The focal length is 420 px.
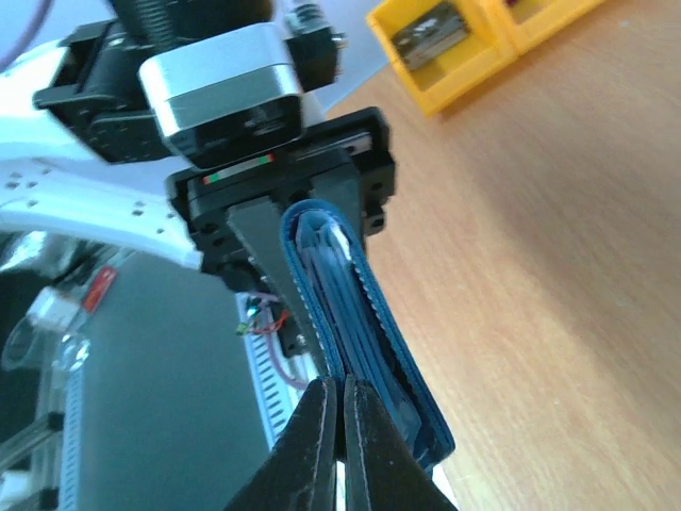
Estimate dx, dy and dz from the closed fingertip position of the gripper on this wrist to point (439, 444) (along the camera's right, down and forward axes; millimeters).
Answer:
(25, 15, 10)

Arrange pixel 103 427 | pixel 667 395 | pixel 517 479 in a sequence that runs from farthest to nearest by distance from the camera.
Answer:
pixel 103 427
pixel 517 479
pixel 667 395

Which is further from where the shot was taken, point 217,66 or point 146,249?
point 146,249

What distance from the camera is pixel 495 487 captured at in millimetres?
338

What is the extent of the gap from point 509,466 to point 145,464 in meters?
0.46

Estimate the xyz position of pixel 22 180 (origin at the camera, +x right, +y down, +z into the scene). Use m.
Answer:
(-0.279, -0.064, 0.367)

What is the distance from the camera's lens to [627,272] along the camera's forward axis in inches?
13.85

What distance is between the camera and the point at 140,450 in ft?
1.83

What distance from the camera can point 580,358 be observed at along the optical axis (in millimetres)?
344

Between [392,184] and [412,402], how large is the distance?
4.91 inches

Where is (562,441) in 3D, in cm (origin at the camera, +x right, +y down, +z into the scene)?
(17.8, 14.9, 32.8)

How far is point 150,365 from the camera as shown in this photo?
61.9cm

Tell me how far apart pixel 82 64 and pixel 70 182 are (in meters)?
0.17

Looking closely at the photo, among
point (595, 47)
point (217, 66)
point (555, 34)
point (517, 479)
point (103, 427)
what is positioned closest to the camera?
point (217, 66)

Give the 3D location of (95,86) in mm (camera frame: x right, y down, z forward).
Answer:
(-131, -89, 224)

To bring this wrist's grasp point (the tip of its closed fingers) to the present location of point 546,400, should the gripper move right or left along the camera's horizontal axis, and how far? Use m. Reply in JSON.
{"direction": "right", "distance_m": 0.173}

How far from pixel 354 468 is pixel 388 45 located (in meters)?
0.54

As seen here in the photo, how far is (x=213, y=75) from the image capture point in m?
0.12

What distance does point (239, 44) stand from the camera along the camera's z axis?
4.64 inches

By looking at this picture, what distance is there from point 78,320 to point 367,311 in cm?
81.7

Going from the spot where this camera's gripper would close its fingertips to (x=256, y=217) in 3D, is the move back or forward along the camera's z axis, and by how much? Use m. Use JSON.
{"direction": "forward", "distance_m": 0.069}

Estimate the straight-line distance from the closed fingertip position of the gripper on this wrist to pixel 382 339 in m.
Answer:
0.03

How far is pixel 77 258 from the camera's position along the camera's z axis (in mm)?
866

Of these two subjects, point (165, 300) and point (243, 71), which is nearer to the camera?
point (243, 71)

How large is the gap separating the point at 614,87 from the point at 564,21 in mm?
97

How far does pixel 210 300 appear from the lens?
1.994ft

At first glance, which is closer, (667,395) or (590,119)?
(667,395)
